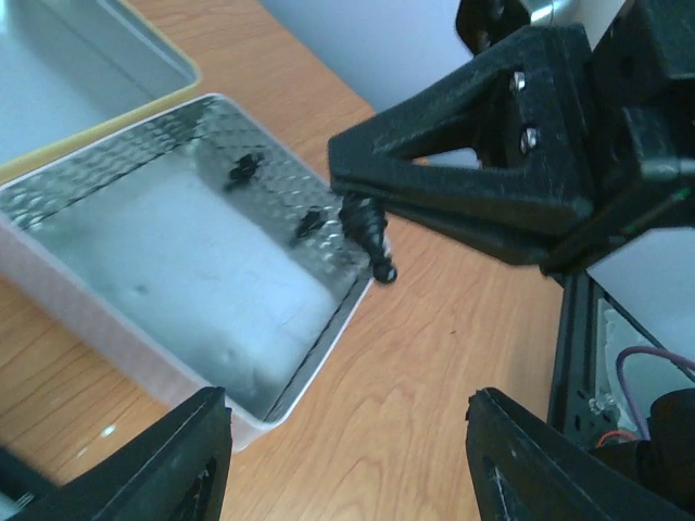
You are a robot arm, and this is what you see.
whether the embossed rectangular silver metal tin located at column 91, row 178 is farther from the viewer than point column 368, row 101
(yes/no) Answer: no
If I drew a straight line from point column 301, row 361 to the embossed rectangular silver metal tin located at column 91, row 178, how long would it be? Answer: ~16.9 centimetres
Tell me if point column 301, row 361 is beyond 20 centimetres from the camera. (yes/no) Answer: yes
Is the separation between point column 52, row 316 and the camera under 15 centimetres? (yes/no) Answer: no
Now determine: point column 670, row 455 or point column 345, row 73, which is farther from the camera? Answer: That would be point column 345, row 73.
